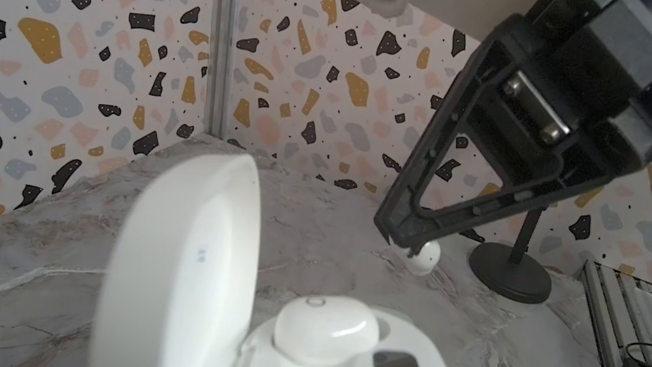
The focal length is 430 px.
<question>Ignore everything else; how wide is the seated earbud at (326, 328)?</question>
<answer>0.8 in</answer>
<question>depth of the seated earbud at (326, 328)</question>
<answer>3.4 in</answer>
